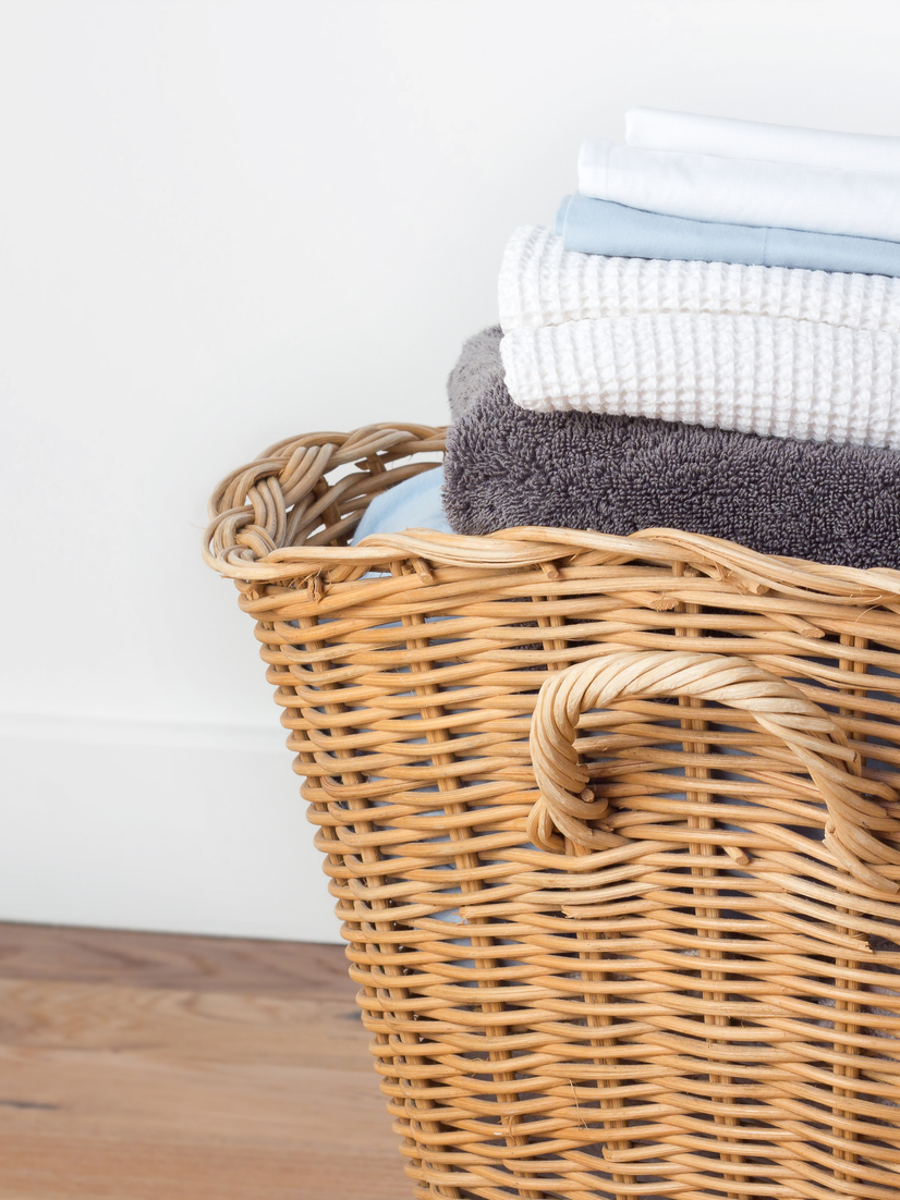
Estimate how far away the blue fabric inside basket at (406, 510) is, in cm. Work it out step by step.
Edge pixels: (349, 544), (450, 530)
Real size ≈ 4.5 cm
Size in pixels = √((450 − 349)² + (544 − 530)²) = 102 px
Focal length ≈ 6180 px
Distance from the camera = focal length × real size ÷ size in pixels = 6180 × 4.5 ÷ 102 = 272.6 cm
